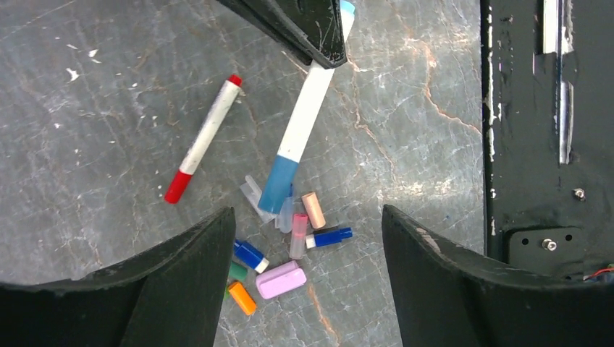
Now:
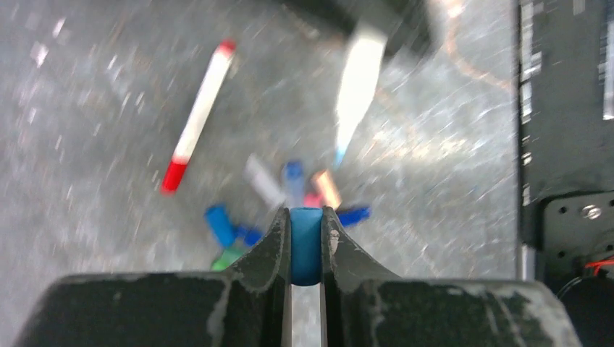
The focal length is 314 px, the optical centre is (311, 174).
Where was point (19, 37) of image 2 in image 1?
[58, 59]
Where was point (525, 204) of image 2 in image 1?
[493, 233]
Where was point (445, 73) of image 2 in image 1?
[423, 113]
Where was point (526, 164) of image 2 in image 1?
[492, 198]
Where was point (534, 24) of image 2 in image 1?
[495, 80]
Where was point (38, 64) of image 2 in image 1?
[72, 79]
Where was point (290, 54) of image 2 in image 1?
[289, 89]
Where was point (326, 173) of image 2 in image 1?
[315, 195]
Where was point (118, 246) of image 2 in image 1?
[117, 249]
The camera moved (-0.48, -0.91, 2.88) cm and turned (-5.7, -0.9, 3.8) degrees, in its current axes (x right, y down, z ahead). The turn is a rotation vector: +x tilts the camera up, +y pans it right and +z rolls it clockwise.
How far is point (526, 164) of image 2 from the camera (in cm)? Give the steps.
Match in image 1: (492, 198)
Lens distortion: small
With the camera's turn undone = (492, 198) rotated by (5.7, 0.9, -3.8) degrees = (499, 155)
Disparity in x = 499 - 526 = -27 px
Pixels from centre = 499 - 311 = 188 px
Depth = (focal length * move right - pixels from centre * move ahead) / disparity = (314 * (-0.48) - 188 * 2.88) / (-27) = (-150.72 - 541.44) / (-27) = -692.16 / (-27) = 25.6 cm
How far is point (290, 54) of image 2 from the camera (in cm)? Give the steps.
Match in image 1: (289, 89)
Lens distortion: small
With the camera's turn undone = (289, 89) rotated by (5.7, 0.9, -3.8) degrees = (287, 56)
Disparity in x = 287 - 290 = -3 px, too small to triangulate
Depth ≈ 23.1 cm
